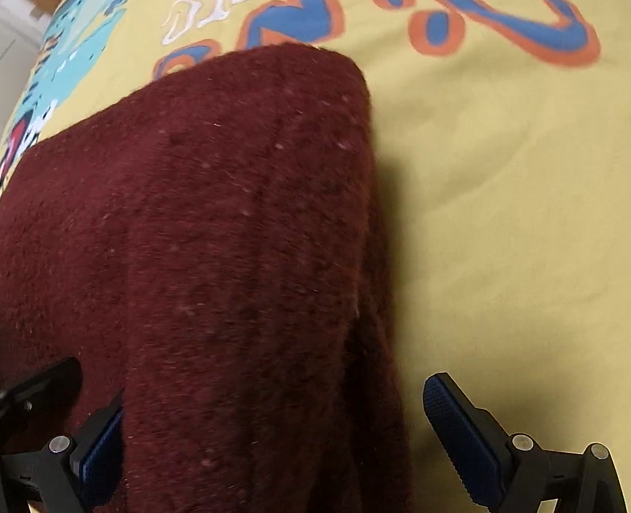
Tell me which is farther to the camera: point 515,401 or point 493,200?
point 493,200

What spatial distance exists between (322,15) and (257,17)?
0.197ft

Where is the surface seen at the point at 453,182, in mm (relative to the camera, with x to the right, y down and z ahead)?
(57, -31, 121)

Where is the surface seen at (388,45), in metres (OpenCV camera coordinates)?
(0.042, -0.117, 0.144)

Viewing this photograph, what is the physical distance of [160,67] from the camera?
22.0 centimetres

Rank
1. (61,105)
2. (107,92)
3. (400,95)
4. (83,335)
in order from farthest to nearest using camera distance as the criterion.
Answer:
(61,105) > (107,92) > (400,95) > (83,335)

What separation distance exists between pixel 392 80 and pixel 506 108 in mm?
58

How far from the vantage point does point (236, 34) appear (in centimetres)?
19.5

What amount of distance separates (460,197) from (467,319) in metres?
0.049

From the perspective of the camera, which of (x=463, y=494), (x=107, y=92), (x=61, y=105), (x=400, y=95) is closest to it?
(x=463, y=494)

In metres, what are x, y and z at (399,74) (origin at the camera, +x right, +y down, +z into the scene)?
(0.043, -0.093, 0.138)

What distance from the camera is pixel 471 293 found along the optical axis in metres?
0.109

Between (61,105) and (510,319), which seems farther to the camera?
(61,105)

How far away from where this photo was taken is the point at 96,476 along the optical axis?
50 mm

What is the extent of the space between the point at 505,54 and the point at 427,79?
52 mm

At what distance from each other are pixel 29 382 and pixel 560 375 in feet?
0.730

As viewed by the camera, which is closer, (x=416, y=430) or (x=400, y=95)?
(x=416, y=430)

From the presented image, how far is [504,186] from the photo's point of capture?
0.372 ft

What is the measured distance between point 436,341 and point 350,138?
77 mm

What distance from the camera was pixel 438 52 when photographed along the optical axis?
0.432ft

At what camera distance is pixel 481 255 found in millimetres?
111

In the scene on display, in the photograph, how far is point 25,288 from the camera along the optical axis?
0.393 feet

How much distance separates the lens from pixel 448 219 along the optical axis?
11.9cm
